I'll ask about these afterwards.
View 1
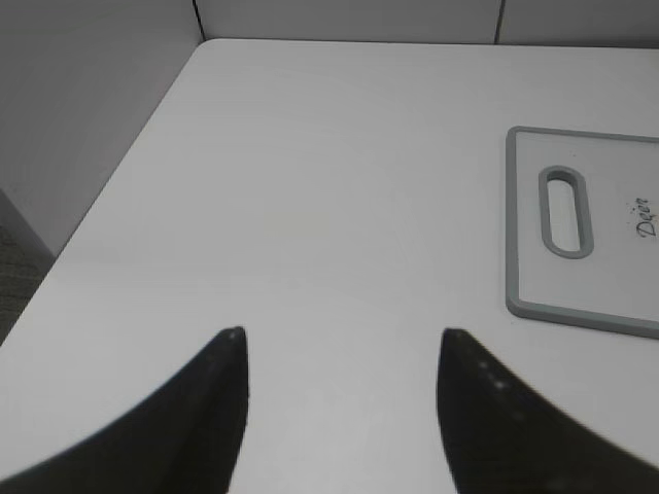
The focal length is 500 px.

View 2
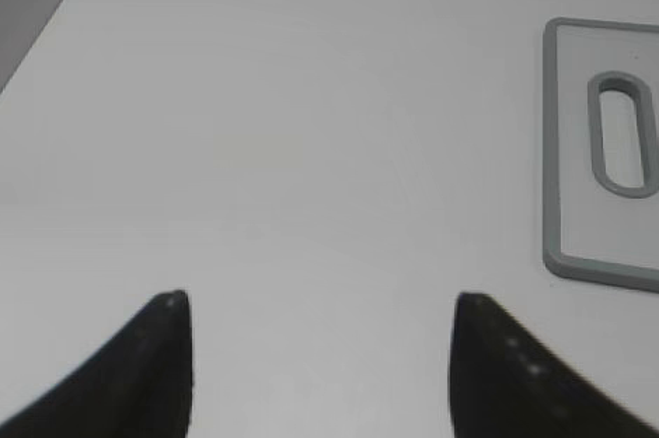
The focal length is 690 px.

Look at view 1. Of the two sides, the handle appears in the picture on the right.
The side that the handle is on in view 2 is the right.
